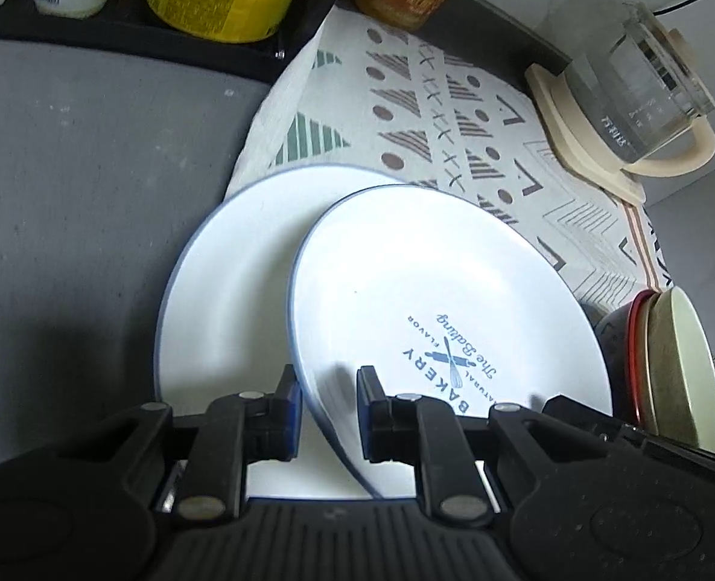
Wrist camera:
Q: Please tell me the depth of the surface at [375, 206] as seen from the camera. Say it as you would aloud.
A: Twenty centimetres.
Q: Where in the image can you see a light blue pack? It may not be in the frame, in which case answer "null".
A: null
